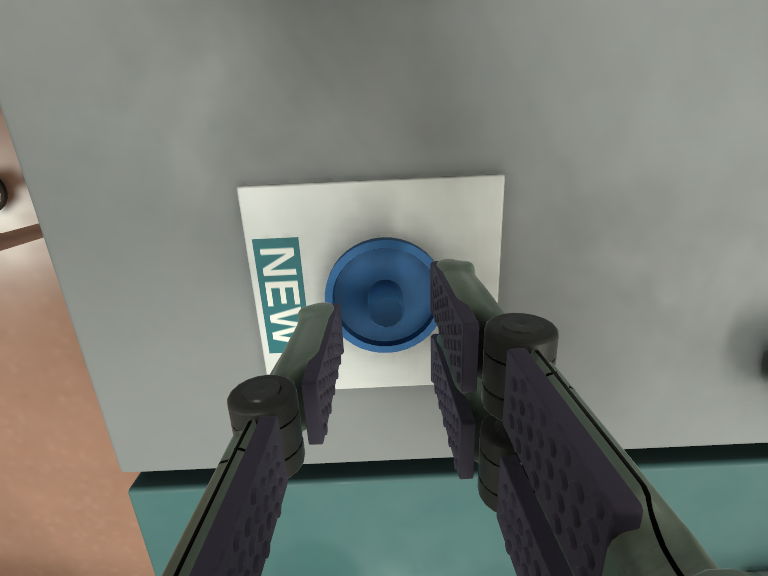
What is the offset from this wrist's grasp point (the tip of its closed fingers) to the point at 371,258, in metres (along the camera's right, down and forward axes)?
(-0.006, -0.030, 0.038)

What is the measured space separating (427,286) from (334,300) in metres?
0.038

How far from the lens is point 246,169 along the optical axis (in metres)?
0.160

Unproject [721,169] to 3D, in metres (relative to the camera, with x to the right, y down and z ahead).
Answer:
(0.128, -0.045, 0.162)

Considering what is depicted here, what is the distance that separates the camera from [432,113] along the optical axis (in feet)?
0.505

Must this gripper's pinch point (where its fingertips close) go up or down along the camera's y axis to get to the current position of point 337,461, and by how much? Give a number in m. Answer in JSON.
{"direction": "down", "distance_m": 0.065}

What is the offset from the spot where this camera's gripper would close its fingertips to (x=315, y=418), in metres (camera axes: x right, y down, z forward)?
(-0.017, 0.012, -0.028)

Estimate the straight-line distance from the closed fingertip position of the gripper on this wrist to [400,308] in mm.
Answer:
31

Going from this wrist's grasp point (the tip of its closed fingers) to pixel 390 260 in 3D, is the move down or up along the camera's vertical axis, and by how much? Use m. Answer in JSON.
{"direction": "up", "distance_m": 0.030}

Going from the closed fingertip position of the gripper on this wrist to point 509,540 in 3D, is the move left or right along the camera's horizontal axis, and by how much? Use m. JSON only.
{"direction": "right", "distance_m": 0.025}

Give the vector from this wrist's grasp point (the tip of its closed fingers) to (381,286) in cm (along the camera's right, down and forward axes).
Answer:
(-0.2, -1.9, 3.5)

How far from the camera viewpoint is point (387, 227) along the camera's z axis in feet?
0.542

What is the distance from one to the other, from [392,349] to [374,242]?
0.151 feet

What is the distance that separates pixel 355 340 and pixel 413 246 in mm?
46

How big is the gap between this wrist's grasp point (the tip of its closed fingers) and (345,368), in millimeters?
62

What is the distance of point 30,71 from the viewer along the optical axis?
14.7cm

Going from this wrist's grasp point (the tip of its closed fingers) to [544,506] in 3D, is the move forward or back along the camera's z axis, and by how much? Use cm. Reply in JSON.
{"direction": "back", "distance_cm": 6.1}

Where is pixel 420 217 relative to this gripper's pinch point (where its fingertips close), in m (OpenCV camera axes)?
(0.013, -0.046, 0.035)

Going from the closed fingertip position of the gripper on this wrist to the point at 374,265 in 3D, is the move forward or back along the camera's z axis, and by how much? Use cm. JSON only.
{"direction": "forward", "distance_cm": 3.9}

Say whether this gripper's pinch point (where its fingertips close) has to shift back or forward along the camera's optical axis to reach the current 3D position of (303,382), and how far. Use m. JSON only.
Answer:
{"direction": "back", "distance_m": 0.030}
